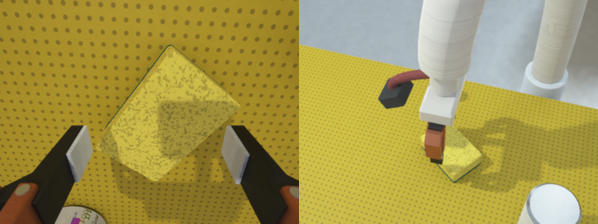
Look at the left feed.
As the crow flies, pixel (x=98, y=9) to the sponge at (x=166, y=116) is 4 in.
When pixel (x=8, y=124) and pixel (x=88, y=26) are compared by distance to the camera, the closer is pixel (x=88, y=26).
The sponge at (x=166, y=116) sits 5 in from the camera.
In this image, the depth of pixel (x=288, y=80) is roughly 6 in.
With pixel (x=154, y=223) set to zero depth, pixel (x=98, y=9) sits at -5 in.
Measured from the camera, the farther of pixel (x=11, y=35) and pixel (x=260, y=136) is pixel (x=260, y=136).
